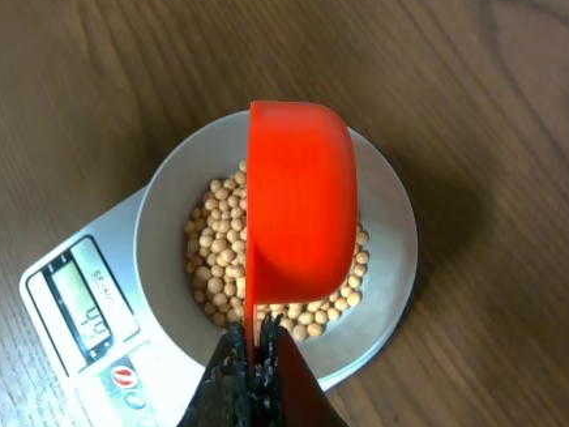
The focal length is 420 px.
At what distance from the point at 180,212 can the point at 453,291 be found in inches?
6.41

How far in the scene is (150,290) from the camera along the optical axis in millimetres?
181

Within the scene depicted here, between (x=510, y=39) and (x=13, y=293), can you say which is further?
(x=510, y=39)

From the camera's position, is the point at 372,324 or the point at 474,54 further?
the point at 474,54

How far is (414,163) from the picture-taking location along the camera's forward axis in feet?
0.893

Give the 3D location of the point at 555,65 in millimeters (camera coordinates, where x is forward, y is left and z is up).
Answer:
(282, -169, 93)

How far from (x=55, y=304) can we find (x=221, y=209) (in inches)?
4.87

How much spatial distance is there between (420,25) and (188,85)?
162mm

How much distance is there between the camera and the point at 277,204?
9.2cm

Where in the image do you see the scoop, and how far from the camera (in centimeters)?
[302,204], 9.3 centimeters

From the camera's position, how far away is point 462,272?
0.257m

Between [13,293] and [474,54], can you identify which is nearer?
[13,293]

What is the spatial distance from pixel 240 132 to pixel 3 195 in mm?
195

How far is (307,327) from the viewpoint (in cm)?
21.1

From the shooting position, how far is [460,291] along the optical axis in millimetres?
255

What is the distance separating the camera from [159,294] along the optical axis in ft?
0.610

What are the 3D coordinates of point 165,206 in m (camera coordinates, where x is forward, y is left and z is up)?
(0.197, 0.057, 0.003)

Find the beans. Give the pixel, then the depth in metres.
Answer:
(213, 263), 0.214 metres

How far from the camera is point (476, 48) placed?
0.287 m
